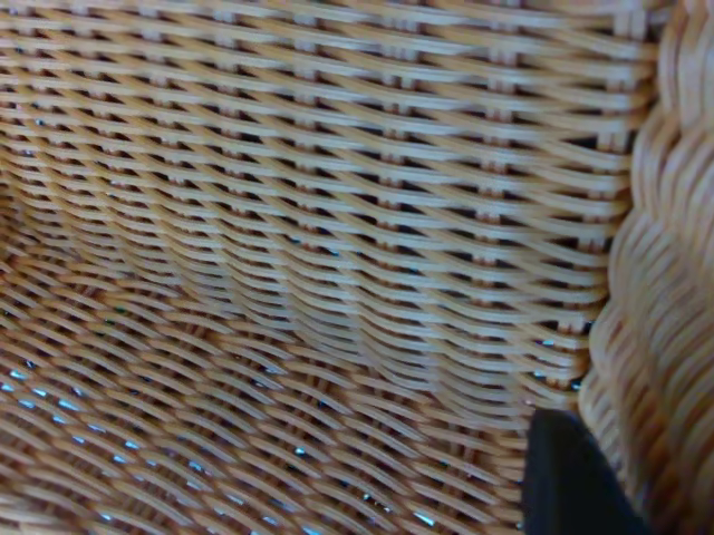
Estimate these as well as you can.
In this image, the depth of the spot at pixel (573, 506) is roughly 9.2 centimeters.
The distance between the lens and the spot at pixel (555, 468) is 10.3 centimeters.
distance from the spot at pixel (568, 494) to the spot at pixel (555, 468) is roughly 0.8 centimeters
The distance from the spot at pixel (588, 497) to the spot at pixel (573, 506) is 0.3 centimeters.
The camera's distance to the spot at pixel (568, 494) comes out to 9.5 centimeters.
